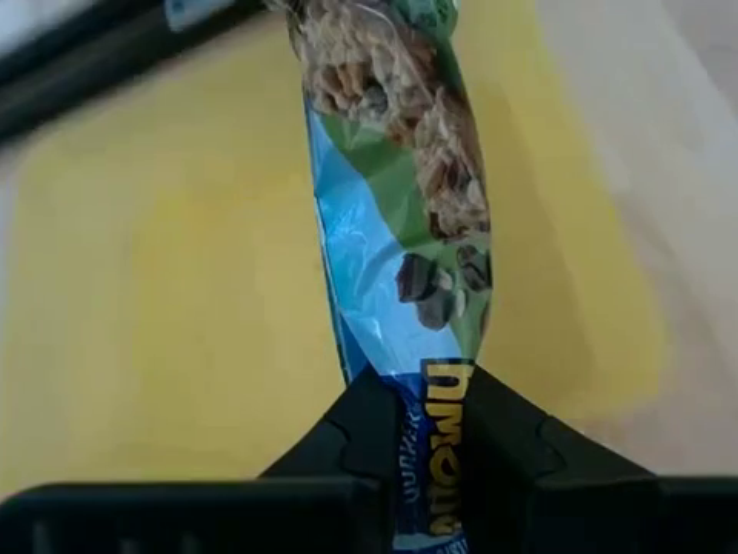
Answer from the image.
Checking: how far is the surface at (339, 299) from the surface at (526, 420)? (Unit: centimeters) 4.4 centimeters
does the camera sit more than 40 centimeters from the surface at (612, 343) No
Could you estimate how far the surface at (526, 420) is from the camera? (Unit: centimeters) 7.2 centimeters
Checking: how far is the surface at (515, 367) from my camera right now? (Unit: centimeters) 22.7 centimeters
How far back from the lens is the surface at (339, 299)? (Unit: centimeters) 10.1 centimeters
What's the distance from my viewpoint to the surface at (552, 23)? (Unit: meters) 0.282 meters
